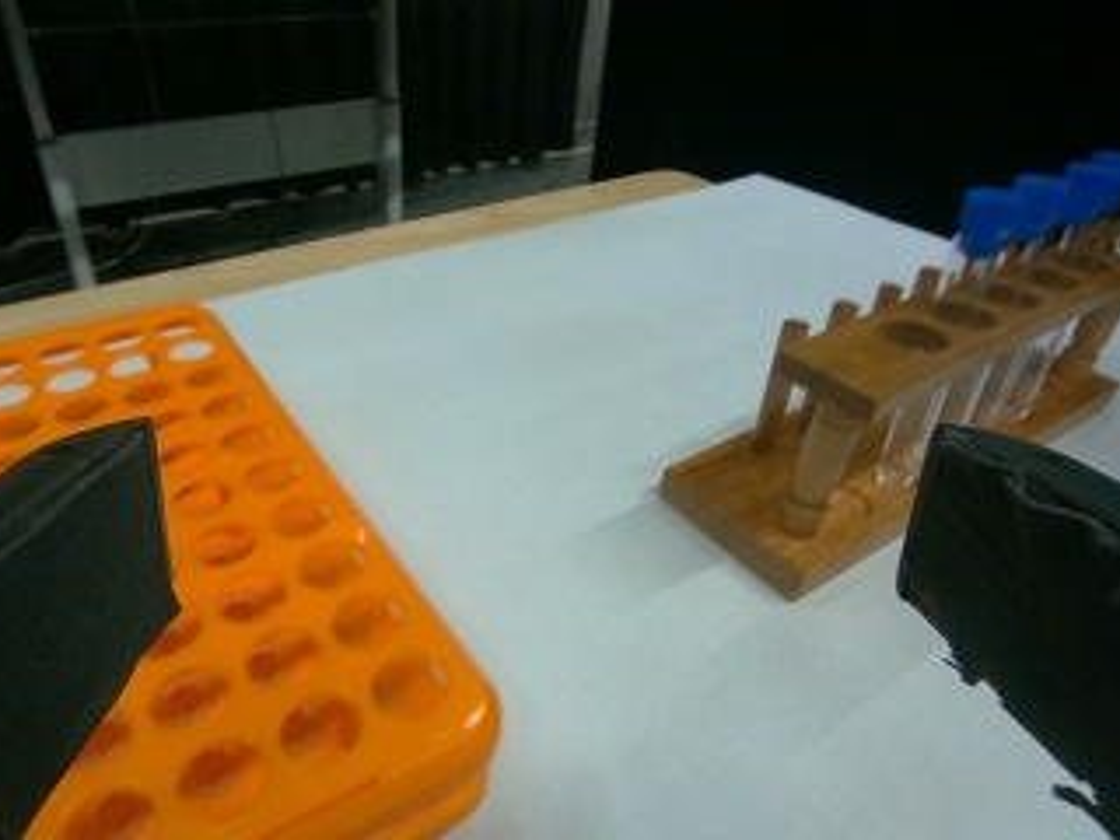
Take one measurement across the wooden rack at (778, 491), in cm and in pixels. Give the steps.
Real size ≈ 20.4 cm
Edge pixels: (695, 520), (1114, 259)
Apparent size = √((1114 − 695)² + (520 − 259)²) = 494 px
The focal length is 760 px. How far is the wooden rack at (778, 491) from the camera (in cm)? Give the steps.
Distance from the camera = focal length × real size ÷ apparent size = 760 × 20.4 ÷ 494 = 31.4 cm
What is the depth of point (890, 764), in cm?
21.7
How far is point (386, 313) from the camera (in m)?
0.434
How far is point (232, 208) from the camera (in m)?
2.244
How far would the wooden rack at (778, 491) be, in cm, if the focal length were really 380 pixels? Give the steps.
Distance from the camera = focal length × real size ÷ apparent size = 380 × 20.4 ÷ 494 = 15.7 cm
